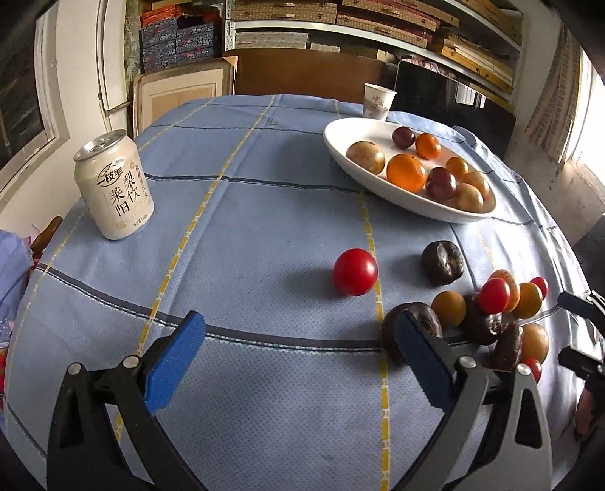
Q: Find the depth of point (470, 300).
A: Maybe 14.3 cm.
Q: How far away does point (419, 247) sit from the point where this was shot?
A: Its depth is about 19.9 cm.
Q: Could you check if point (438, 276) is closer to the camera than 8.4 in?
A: yes
